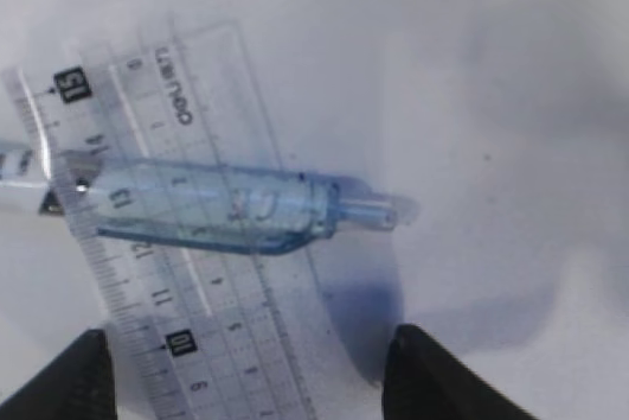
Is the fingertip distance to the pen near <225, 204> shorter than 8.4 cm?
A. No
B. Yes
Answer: B.
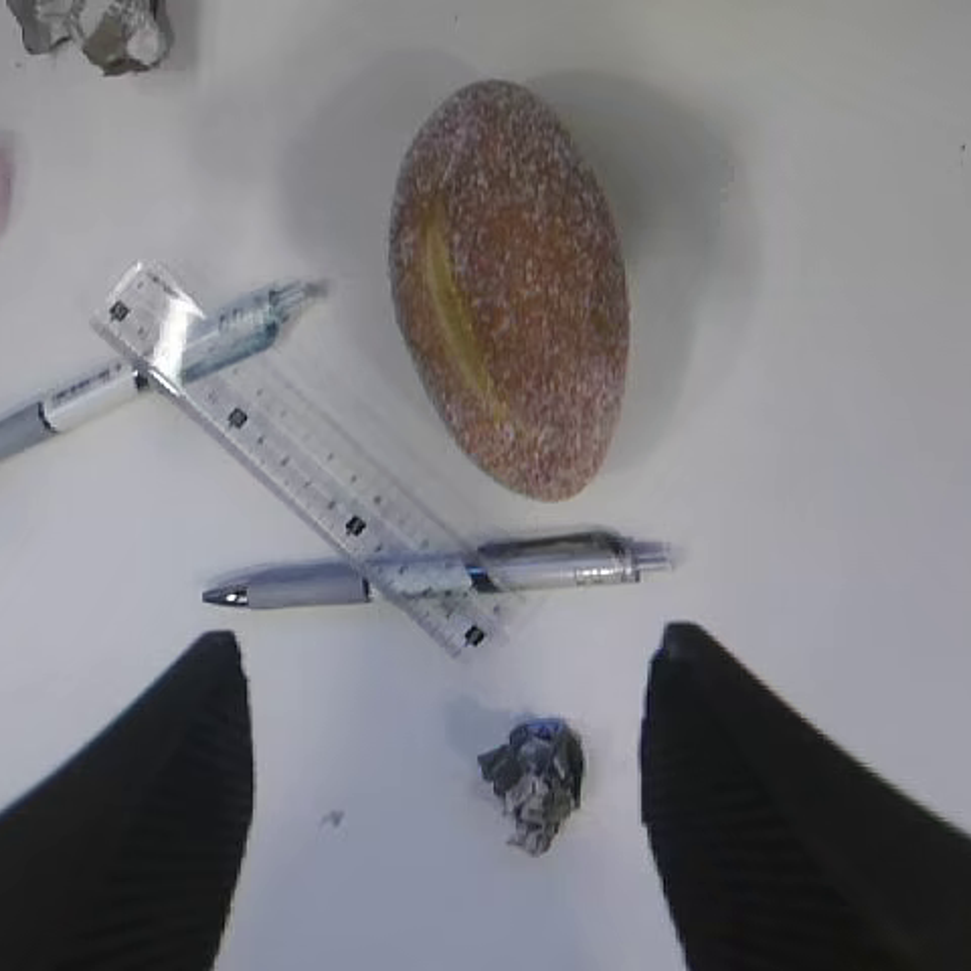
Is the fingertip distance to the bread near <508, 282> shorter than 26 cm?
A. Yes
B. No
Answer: A.
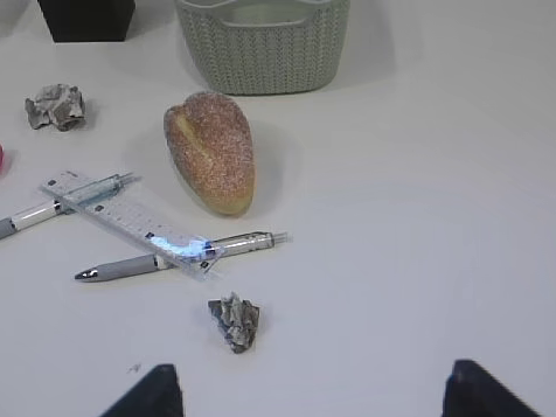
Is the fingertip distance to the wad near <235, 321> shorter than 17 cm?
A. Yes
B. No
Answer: B.
